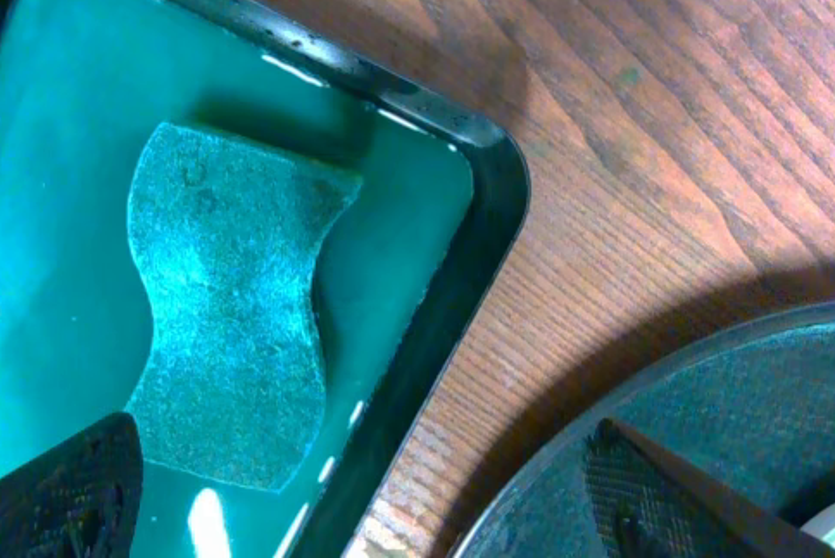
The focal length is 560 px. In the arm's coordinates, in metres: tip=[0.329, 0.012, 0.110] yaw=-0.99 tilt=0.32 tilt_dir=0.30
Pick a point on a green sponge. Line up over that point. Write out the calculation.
Green sponge: pixel (235, 206)
Going straight down, the gripper lands at: (333, 290)
Offset right in the picture ≈ -0.031 m
Offset up in the picture ≈ 0.033 m
Picture right, in the arm's axes = (cos(yaw), sin(yaw)) = (cos(-0.99), sin(-0.99)) = (0.549, -0.836)
Picture up, in the arm's axes = (-sin(yaw), cos(yaw)) = (0.836, 0.549)
Move = offset right × picture right + offset up × picture up = -0.031 × (0.549, -0.836) + 0.033 × (0.836, 0.549) = (0.011, 0.044) m
Goal = tip + move = (0.329, 0.012) + (0.011, 0.044) = (0.340, 0.056) m
Distance to move = √(0.011² + 0.044²) = 0.045 m
Lined up before moving (within 0.02 m)? 0.045 ≥ 0.02, so no
